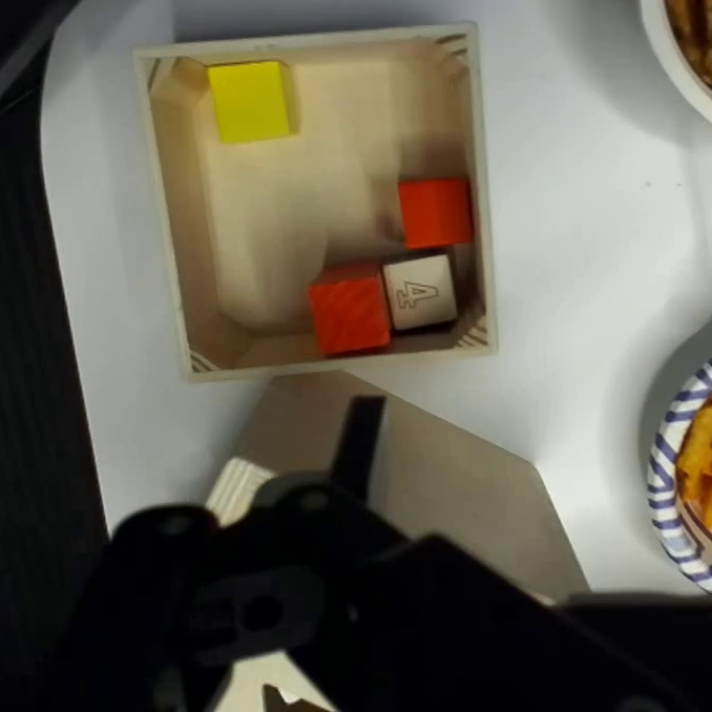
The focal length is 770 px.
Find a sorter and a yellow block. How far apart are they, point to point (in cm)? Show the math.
Sorter: at (449, 482), depth ≈ 31.7 cm
Yellow block: at (249, 101), depth ≈ 32.2 cm
Offset across the image ≈ 17.9 cm
Depth offset = 32.2 − 31.7 = 0.5 cm
Total distance = √(offset across the image² + depth offset²) = √(17.9² + 0.5²) = 17.9 cm
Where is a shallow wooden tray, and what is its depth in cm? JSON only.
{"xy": [312, 197], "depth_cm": 36.3}
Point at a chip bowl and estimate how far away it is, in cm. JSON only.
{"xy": [665, 472], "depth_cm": 36.5}
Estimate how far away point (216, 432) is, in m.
0.385
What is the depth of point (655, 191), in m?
0.373
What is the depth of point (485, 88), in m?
0.358
